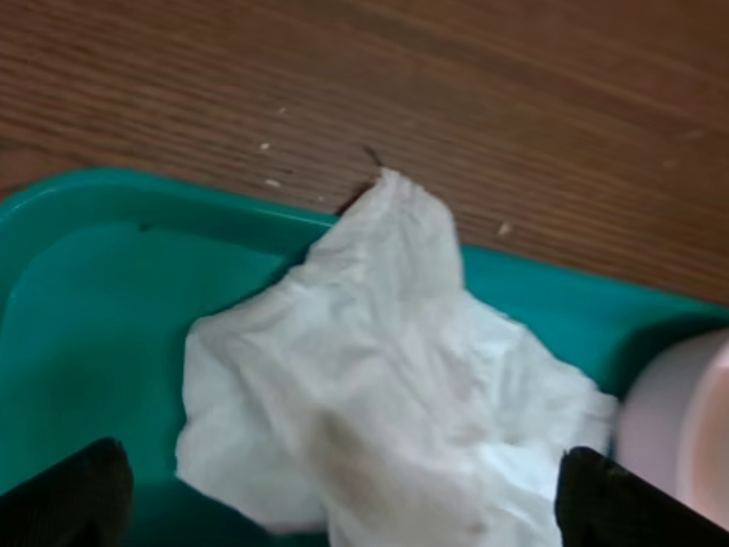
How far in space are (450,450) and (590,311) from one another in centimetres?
9.0

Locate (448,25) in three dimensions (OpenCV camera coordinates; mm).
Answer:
(35, -104, 226)

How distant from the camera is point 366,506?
0.167m

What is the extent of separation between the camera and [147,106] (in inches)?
7.51

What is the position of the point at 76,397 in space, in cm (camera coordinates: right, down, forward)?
(-9.6, 4.1, 17.5)

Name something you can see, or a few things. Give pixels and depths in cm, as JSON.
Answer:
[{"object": "napkin", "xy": [379, 392], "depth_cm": 17.4}, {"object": "bare table", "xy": [562, 95], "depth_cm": 23.8}, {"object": "tray", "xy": [65, 344], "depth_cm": 17.5}]

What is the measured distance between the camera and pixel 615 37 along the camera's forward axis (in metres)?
0.248

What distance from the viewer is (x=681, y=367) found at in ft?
0.657

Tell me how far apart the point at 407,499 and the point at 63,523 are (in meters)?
0.117

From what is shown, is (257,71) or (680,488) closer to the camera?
(680,488)

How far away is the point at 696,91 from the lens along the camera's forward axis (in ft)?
0.847

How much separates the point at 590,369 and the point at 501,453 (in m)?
0.062

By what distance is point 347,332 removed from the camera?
17.7cm

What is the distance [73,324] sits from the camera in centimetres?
17.6

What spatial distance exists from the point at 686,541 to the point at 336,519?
0.122 meters

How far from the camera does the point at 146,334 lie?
18.2cm
